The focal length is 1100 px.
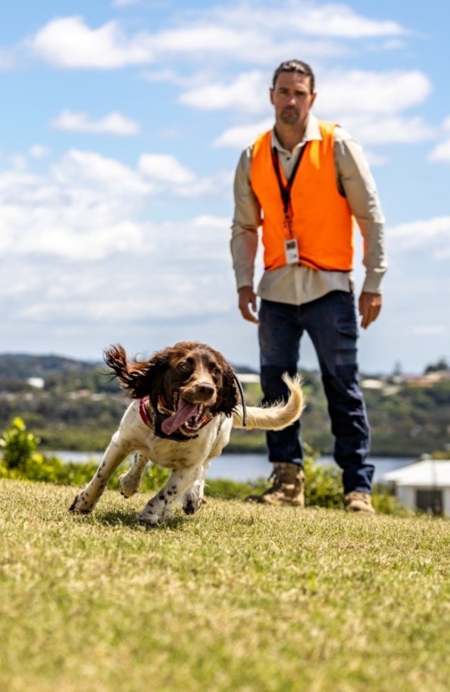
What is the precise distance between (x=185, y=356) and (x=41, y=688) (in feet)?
12.5

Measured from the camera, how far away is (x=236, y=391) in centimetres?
702

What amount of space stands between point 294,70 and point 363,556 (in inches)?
194

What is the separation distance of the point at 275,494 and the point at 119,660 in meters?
6.70

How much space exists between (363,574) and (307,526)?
2261 millimetres

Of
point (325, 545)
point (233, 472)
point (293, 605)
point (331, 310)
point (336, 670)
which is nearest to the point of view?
point (336, 670)

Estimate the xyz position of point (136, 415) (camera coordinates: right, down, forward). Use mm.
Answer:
(-552, 435, 6855)

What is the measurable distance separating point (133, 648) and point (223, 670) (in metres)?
0.29

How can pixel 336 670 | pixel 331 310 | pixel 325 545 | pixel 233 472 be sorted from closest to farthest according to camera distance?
pixel 336 670 → pixel 325 545 → pixel 331 310 → pixel 233 472

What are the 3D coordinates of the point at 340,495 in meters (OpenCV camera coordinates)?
(1.26, 1.62, 11.94)

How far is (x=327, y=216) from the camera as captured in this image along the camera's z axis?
9.47 m

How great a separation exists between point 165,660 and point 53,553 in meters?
1.39

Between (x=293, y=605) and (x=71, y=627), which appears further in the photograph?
(x=293, y=605)

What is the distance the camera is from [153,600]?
384 cm

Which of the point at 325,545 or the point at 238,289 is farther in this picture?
the point at 238,289

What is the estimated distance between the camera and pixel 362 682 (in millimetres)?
3234

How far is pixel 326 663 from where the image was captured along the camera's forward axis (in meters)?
3.36

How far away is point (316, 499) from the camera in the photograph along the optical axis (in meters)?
11.9

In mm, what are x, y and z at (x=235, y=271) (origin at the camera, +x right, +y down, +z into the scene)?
(99, -690, 10156)

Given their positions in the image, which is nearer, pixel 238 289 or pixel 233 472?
pixel 238 289

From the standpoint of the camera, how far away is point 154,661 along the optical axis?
10.5 ft

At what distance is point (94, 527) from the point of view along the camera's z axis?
5.66 m

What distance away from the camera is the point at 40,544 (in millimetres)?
4758
